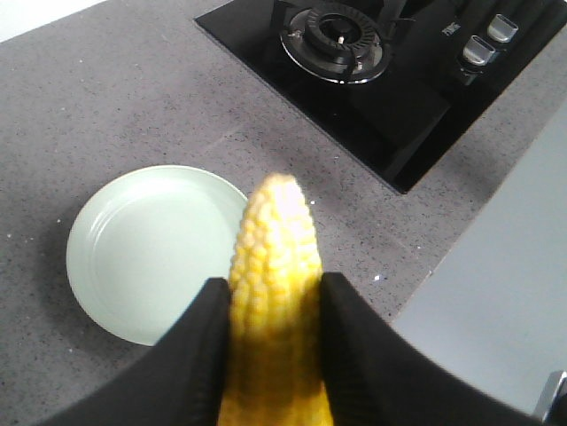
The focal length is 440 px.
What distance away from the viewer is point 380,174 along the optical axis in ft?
1.866

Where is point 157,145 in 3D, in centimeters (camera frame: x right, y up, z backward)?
(-14.4, 5.9, -53.5)

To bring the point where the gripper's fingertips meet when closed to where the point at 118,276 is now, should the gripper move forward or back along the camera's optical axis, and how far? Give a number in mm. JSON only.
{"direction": "forward", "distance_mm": 308}

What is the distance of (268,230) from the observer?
0.354ft

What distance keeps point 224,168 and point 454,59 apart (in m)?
0.439

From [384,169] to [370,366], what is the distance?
0.518 m

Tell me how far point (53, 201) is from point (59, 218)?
2.4 centimetres

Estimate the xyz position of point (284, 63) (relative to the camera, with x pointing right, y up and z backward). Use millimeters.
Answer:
(15, 192, -647)

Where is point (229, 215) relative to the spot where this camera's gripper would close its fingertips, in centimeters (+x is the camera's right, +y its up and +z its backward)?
(-5.0, 0.6, -36.1)

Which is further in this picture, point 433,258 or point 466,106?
point 466,106

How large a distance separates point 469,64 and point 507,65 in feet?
0.244

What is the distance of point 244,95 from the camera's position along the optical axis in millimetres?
607

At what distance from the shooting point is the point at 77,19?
63.4cm

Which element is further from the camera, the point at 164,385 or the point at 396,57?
the point at 396,57

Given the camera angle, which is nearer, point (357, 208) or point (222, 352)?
point (222, 352)

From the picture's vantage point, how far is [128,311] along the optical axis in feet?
1.344

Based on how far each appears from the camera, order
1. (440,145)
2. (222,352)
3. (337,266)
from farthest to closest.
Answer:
(440,145), (337,266), (222,352)

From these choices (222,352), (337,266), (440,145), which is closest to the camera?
(222,352)

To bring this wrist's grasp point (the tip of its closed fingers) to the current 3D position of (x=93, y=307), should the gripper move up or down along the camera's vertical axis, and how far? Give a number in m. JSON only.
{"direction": "down", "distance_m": 0.074}

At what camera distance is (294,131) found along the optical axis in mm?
588

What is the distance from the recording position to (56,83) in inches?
22.11

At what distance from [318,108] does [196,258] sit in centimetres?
28.3

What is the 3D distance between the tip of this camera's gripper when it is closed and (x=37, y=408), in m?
0.351

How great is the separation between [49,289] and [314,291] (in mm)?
391

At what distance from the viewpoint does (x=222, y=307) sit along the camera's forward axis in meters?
0.099

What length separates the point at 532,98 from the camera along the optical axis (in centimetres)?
70.0

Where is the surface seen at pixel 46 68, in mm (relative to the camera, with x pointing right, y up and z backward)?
(-298, 162, -573)
